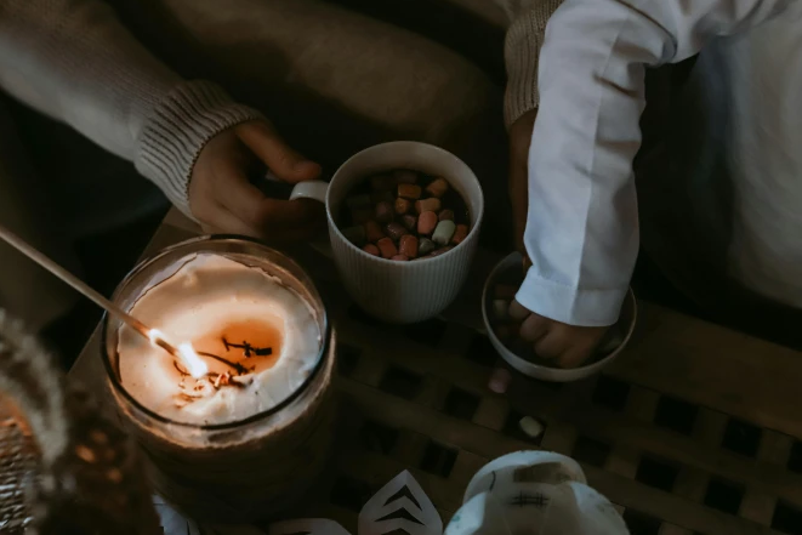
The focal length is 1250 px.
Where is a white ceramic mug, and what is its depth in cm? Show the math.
Pixel: (398, 275)
Endpoints: (381, 144), (415, 322)
Apparent span = √((415 − 381)² + (322 − 144)²) = 181 px
Real span ≈ 10.8 cm
Distance = focal length × real span ÷ apparent span = 1250 × 10.8 ÷ 181 = 74.6 cm
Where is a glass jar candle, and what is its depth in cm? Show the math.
Pixel: (228, 380)
Endpoints: (202, 237), (250, 521)
Apparent span = √((250 − 202)² + (521 − 237)²) = 288 px
Real span ≈ 15.4 cm
Distance = focal length × real span ÷ apparent span = 1250 × 15.4 ÷ 288 = 66.8 cm
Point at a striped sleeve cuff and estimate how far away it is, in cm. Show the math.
Pixel: (185, 135)
Endpoints: (152, 181), (220, 87)
Apparent span = √((220 − 152)² + (181 − 87)²) = 116 px
Real span ≈ 7.8 cm
Distance = focal length × real span ÷ apparent span = 1250 × 7.8 ÷ 116 = 84.1 cm
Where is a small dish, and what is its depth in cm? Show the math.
Pixel: (535, 369)
Endpoints: (482, 299), (615, 357)
Apparent span = √((615 − 482)² + (357 − 299)²) = 145 px
Real span ≈ 9.0 cm
Distance = focal length × real span ÷ apparent span = 1250 × 9.0 ÷ 145 = 77.6 cm
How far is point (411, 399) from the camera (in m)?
0.745
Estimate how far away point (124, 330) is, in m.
0.667
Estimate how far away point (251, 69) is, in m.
0.962
